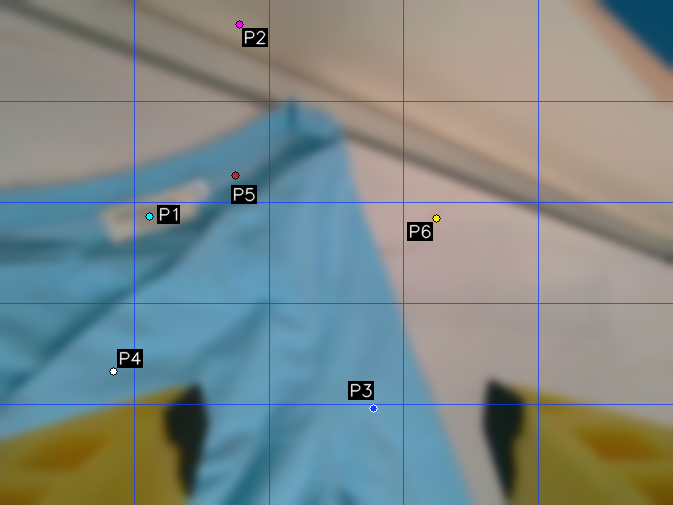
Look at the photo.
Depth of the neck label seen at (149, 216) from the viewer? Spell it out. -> twenty centimetres
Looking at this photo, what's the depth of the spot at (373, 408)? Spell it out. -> twenty-five centimetres
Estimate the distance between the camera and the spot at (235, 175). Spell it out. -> twenty-two centimetres
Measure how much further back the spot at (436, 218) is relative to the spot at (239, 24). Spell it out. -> eight centimetres
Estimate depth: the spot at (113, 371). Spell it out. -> eighteen centimetres
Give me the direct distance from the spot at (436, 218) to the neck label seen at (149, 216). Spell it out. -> nineteen centimetres
